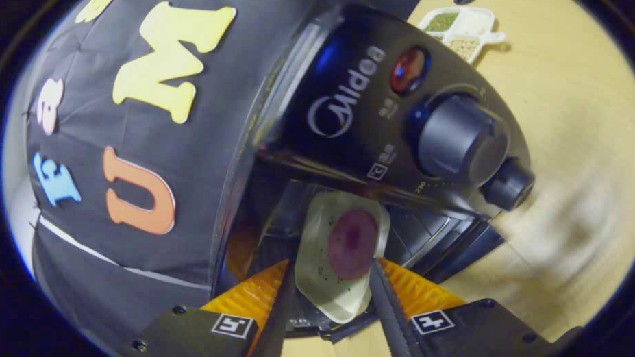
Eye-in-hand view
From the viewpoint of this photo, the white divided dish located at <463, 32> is 18.9 centimeters away.
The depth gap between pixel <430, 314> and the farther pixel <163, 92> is 34.5 centimeters.
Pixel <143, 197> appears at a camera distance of 50.8 centimeters.
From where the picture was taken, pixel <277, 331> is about 6.8 centimeters away.
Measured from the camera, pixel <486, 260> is 12.6 centimeters away.
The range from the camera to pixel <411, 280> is 10.0 centimeters.
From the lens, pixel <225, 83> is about 44.3 centimeters away.
